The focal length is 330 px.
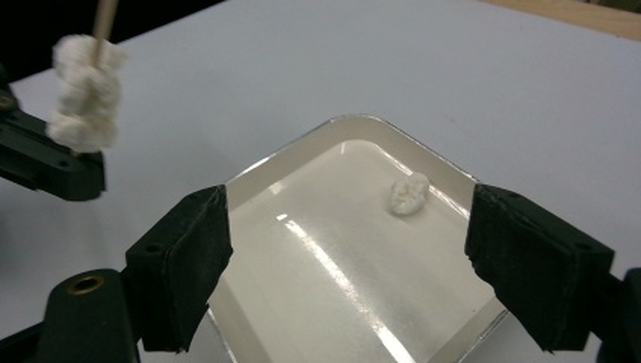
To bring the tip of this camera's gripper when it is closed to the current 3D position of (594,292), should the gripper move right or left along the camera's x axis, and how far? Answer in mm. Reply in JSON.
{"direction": "right", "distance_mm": 45}

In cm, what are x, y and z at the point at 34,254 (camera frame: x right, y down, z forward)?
(-18.7, 4.8, 21.4)

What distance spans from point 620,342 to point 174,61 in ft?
1.35

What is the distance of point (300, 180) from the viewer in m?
0.22

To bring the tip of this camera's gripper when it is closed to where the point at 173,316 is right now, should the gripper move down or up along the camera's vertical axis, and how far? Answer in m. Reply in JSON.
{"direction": "down", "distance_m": 0.020}

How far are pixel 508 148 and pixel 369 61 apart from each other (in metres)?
0.15

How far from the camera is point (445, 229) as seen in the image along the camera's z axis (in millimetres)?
179

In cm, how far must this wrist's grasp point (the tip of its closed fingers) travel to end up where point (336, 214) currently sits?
8.6

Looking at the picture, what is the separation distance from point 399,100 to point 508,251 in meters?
0.20

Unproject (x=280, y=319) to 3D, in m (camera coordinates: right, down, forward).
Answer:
(-0.019, 0.068, 0.161)

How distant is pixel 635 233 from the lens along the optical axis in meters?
0.17

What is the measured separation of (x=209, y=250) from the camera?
3.25 inches

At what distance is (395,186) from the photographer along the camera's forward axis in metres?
0.19

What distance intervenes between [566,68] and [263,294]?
281mm

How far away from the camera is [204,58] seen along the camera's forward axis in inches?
14.25

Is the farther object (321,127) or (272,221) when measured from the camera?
(321,127)

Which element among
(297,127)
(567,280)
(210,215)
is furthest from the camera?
(297,127)

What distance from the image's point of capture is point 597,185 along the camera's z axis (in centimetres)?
18.6

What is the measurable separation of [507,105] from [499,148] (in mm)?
48

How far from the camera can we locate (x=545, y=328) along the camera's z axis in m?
0.07

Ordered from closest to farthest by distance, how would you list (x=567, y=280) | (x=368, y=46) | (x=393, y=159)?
(x=567, y=280) < (x=393, y=159) < (x=368, y=46)

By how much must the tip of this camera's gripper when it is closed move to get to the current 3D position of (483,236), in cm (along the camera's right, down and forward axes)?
(3.6, 0.9, -2.2)

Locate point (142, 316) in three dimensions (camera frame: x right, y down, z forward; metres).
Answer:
(-0.035, 0.027, 0.065)

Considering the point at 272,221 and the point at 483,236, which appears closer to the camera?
the point at 483,236

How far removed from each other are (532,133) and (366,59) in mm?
158

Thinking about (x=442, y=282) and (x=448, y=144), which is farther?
(x=448, y=144)

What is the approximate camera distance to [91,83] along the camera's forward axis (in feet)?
0.35
